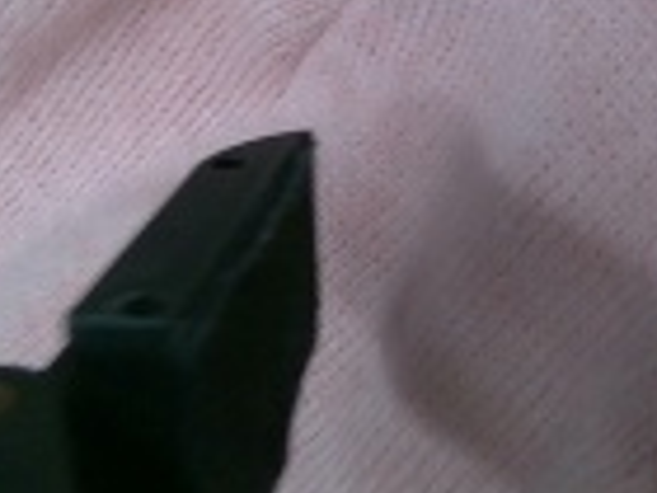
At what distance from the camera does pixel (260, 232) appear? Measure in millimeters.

Roughly 86 millimeters

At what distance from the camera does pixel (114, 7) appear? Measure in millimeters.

Roughly 169 millimeters

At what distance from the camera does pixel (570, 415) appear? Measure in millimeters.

Roughly 103 millimeters

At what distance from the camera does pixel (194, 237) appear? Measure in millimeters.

Roughly 83 millimeters

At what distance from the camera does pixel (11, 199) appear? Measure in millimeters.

Roughly 181 millimeters

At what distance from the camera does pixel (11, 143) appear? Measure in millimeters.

Roughly 181 millimeters

